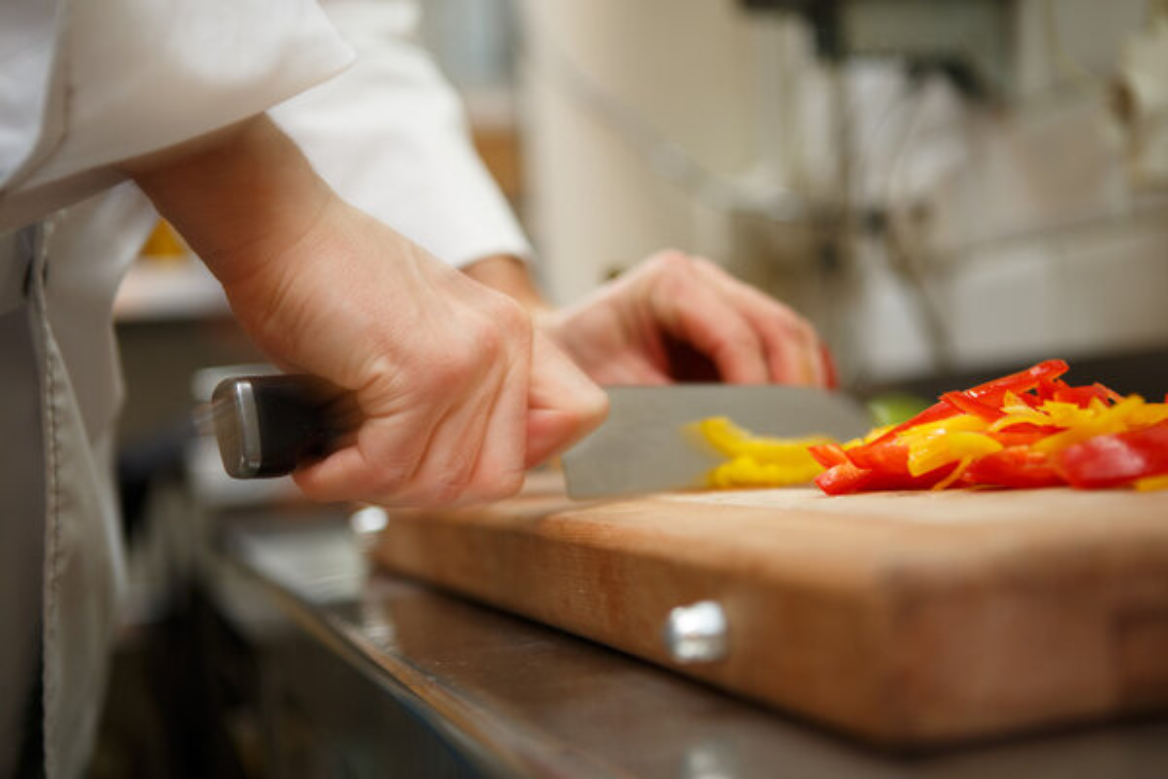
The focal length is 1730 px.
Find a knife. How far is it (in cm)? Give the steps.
Position in the image: (590, 468)
Edges: (217, 427), (865, 427)
Apparent size = 865 - 217 = 648 px
True size ~ 30.2 cm
Depth = focal length * true size / apparent size = 1730 * 30.2 / 648 = 80.6 cm
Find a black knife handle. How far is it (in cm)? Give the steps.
Position in the image: (279, 423)
Edges: (215, 431), (353, 411)
Apparent size = sqrt((353 - 215)**2 + (431 - 411)**2) = 139 px
True size ~ 5.3 cm
Depth = focal length * true size / apparent size = 1730 * 5.3 / 139 = 66.0 cm
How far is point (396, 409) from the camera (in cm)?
64.1
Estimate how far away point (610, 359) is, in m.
0.989
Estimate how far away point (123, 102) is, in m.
0.600
